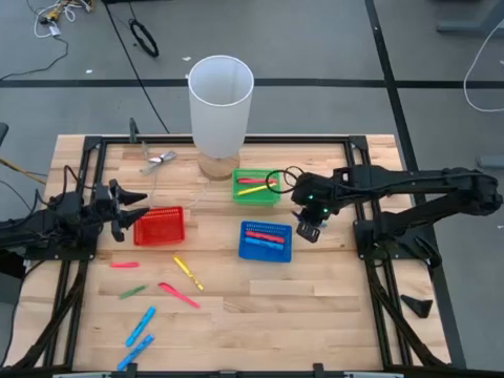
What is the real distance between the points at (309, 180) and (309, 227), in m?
0.14
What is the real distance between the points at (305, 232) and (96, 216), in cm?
53.0
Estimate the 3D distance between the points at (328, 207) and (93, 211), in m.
0.58
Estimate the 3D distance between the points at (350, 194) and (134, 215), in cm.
53.3
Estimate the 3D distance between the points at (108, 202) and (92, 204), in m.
0.07
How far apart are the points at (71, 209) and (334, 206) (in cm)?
61.6
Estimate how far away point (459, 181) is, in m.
0.65
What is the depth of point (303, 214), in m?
0.86
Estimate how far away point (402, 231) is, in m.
0.89
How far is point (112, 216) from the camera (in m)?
0.88
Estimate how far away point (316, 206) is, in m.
0.82
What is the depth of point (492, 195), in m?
0.68
